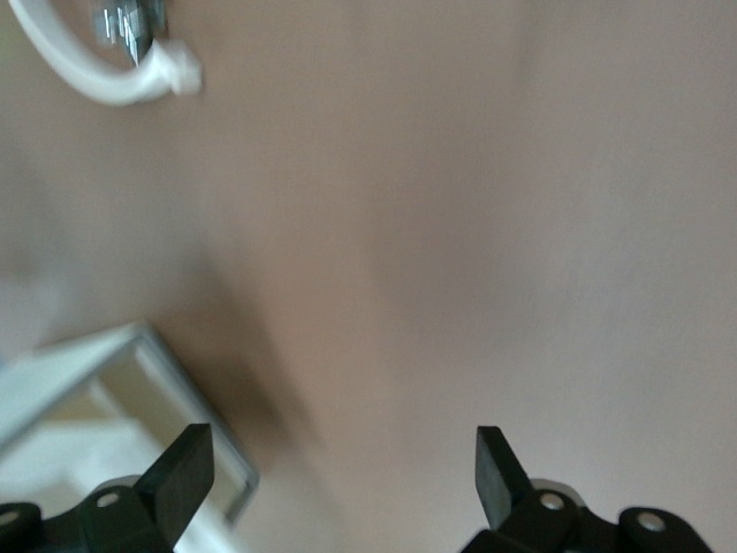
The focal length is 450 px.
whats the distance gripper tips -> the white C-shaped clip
0.299 m.
